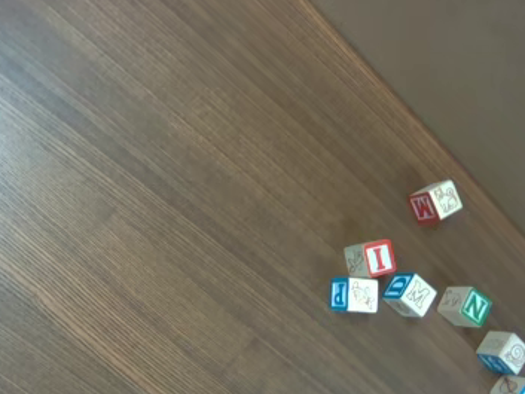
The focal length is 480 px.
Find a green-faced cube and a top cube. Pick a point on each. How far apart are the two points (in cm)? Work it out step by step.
Green-faced cube: at (464, 307), depth: about 46.0 cm
Top cube: at (435, 201), depth: about 45.9 cm
Gap in the image plane: about 10.5 cm
Depth gap = 46.0 - 45.9 = 0.1 cm
Straight-line distance = sqrt(gap in the image plane^2 + depth gap^2) = sqrt(10.5^2 + 0.1^2) = 10.5 cm
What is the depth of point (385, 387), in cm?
46.4
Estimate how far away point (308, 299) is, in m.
0.450
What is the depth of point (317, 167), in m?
0.464
